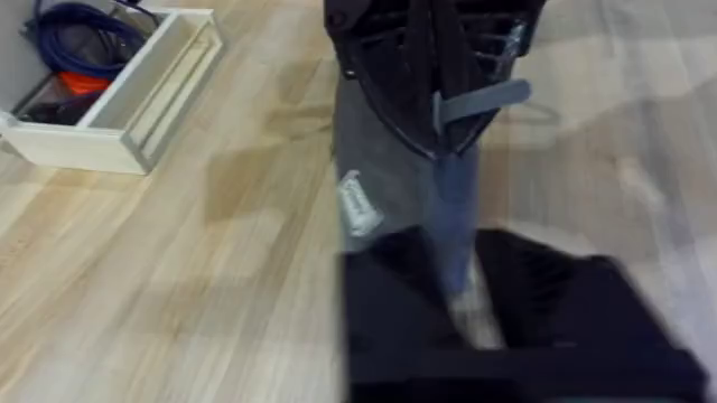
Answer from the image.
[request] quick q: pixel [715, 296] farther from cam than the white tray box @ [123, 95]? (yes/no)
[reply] No.
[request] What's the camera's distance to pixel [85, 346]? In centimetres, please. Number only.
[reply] 25.0
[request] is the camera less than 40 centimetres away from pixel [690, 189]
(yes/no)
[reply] Yes.
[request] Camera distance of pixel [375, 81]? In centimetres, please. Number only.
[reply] 16.3
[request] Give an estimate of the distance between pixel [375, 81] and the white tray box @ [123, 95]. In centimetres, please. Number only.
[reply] 27.3
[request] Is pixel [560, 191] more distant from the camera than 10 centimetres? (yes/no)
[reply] Yes.
